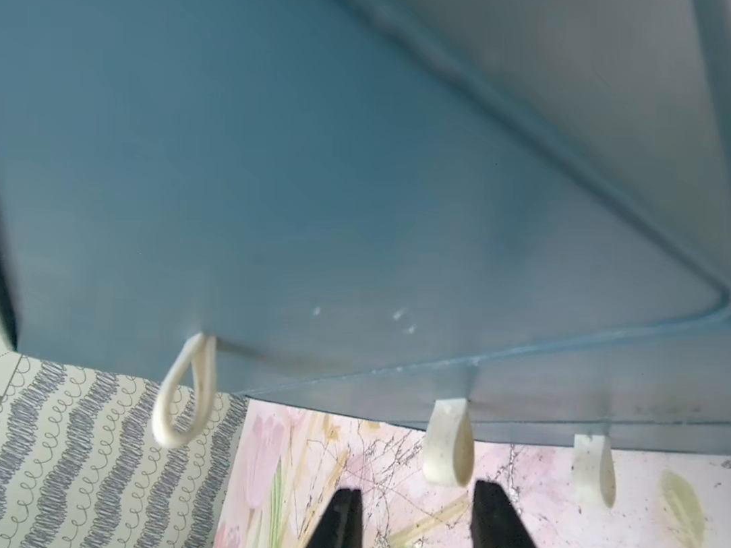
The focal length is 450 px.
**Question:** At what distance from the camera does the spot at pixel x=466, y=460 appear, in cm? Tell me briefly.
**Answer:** Looks like 13.1 centimeters.

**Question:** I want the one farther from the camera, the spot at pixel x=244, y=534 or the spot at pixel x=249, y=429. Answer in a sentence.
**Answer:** The spot at pixel x=249, y=429, it's more distant.

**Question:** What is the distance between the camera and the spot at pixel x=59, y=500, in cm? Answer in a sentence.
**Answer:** I'd say 56.4 centimeters.

